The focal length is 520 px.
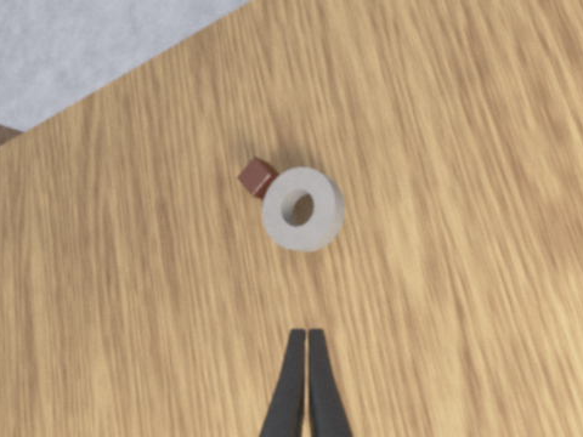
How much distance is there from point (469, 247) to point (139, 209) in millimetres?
343

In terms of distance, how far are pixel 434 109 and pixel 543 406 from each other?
0.229 meters

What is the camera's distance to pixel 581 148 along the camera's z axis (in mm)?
345

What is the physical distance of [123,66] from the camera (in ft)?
5.387

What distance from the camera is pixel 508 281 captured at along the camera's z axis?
14.03 inches

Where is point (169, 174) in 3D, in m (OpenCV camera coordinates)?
(-0.125, -0.045, 0.539)

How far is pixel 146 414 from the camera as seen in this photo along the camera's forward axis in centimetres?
50.4

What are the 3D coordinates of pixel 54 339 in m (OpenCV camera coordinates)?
(-0.260, 0.133, 0.587)

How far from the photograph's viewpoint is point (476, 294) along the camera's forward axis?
1.201ft

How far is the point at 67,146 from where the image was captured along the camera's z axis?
631 mm

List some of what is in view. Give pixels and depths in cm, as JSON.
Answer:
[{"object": "block", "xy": [258, 177], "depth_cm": 45.0}]

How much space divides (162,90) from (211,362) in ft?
0.953

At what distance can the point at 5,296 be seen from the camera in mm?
643

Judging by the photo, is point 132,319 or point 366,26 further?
point 132,319

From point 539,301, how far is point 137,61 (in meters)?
1.517

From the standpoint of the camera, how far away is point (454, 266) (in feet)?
1.237
